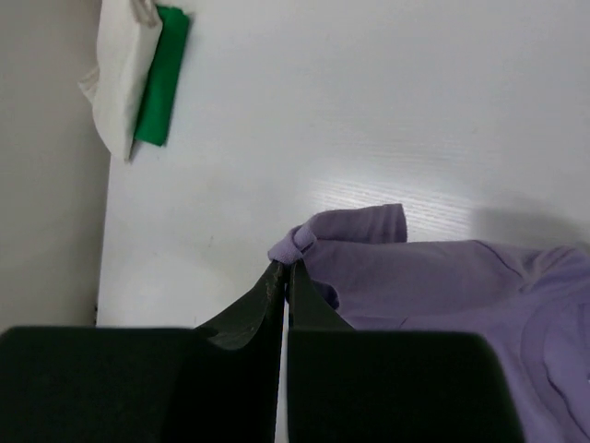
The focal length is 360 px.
Camera-to-spot at pixel 446,232 range? Answer: 14.5 inches
Find the depth of the spot at pixel 253,235. Answer: 20.3 inches
Which is nearest the camera out of the spot at pixel 135,245 and the spot at pixel 439,47? Answer: the spot at pixel 439,47
Does the camera see the spot at pixel 7,281 from a shorter distance than the spot at pixel 447,190? True or false? Answer: false
What's the camera's distance to the spot at pixel 40,305? Answer: 28.4 inches
